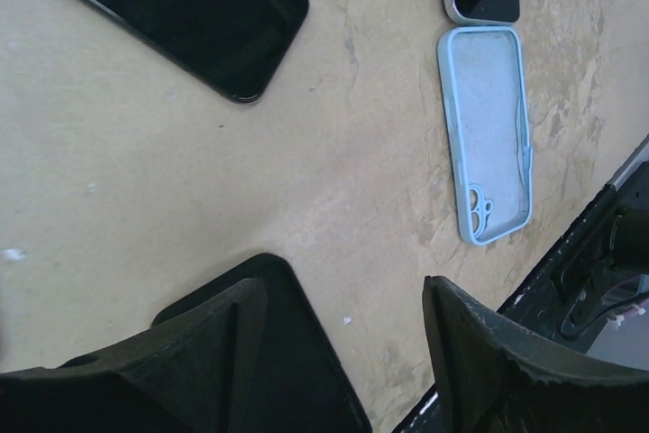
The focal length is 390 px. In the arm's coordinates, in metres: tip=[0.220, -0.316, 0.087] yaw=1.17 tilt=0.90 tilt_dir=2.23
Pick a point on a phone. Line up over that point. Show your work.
Phone: pixel (225, 38)
Going straight down, the gripper lands at: (281, 257)
Gap right in the picture ≈ -0.027 m
Gap up in the picture ≈ 0.107 m
Picture right, in the arm's axes = (cos(yaw), sin(yaw)) = (cos(1.17), sin(1.17)) = (0.390, 0.921)
Picture up, in the arm's axes = (-sin(yaw), cos(yaw)) = (-0.921, 0.390)
Move = gap right * picture right + gap up * picture up = -0.027 * (0.390, 0.921) + 0.107 * (-0.921, 0.390) = (-0.109, 0.017) m
Target = tip + move = (0.220, -0.316) + (-0.109, 0.017) = (0.111, -0.299) m
Length of the move = sqrt((-0.109)^2 + 0.017^2) = 0.110 m
Lined up to begin with (within 0.02 m)? 0.110 >= 0.02, so no
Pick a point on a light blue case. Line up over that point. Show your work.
Light blue case: pixel (478, 50)
Going straight down, the gripper lands at: (281, 257)
Gap right in the picture ≈ 0.147 m
Gap up in the picture ≈ 0.136 m
Picture right, in the arm's axes = (cos(yaw), sin(yaw)) = (cos(1.17), sin(1.17)) = (0.390, 0.921)
Picture up, in the arm's axes = (-sin(yaw), cos(yaw)) = (-0.921, 0.390)
Move = gap right * picture right + gap up * picture up = 0.147 * (0.390, 0.921) + 0.136 * (-0.921, 0.390) = (-0.068, 0.188) m
Target = tip + move = (0.220, -0.316) + (-0.068, 0.188) = (0.152, -0.128) m
Length of the move = sqrt((-0.068)^2 + 0.188^2) = 0.200 m
Lined up to begin with (within 0.02 m)? 0.200 >= 0.02, so no
